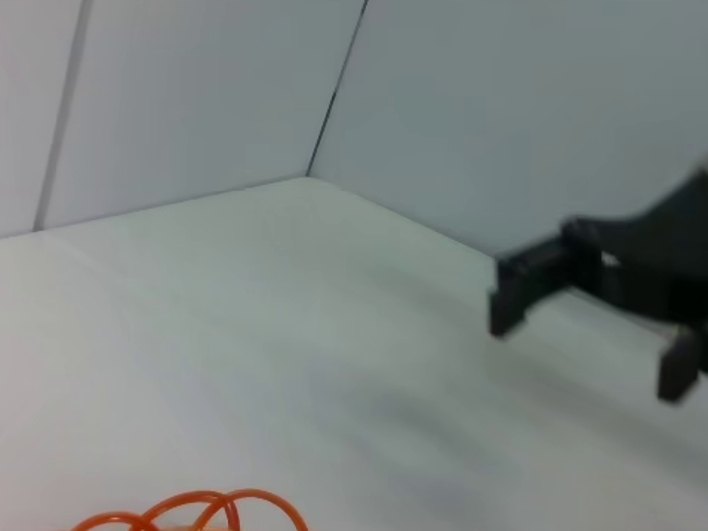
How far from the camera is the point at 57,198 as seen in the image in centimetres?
63.5

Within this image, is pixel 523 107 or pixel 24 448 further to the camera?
pixel 523 107

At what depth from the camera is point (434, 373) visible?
63.7 cm

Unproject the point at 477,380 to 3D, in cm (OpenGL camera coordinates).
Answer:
(8.9, -8.3, -65.0)

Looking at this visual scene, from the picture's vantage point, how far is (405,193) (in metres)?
0.962

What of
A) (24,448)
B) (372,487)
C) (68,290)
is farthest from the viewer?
(68,290)

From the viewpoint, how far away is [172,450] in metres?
0.454

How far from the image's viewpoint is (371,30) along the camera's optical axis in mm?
938

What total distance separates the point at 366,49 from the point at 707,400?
47.5 cm

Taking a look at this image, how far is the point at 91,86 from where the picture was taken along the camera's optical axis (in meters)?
0.612

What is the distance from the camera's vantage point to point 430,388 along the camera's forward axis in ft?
2.012

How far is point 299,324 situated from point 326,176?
0.384 m

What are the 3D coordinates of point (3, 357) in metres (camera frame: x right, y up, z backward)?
(-0.186, -0.049, -0.479)

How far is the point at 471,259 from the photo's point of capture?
906 mm

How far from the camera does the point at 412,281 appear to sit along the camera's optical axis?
79.2 cm

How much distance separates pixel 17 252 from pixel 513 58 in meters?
0.514

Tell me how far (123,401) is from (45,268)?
0.496ft

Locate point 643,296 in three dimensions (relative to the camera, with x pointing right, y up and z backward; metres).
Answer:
(0.126, -0.014, -0.399)

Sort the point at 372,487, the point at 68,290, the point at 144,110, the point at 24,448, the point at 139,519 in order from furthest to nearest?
the point at 144,110, the point at 68,290, the point at 372,487, the point at 24,448, the point at 139,519

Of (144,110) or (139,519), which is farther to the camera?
(144,110)

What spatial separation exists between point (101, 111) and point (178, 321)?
0.551ft

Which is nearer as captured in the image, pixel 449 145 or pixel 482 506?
pixel 482 506

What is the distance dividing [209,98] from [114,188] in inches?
4.64
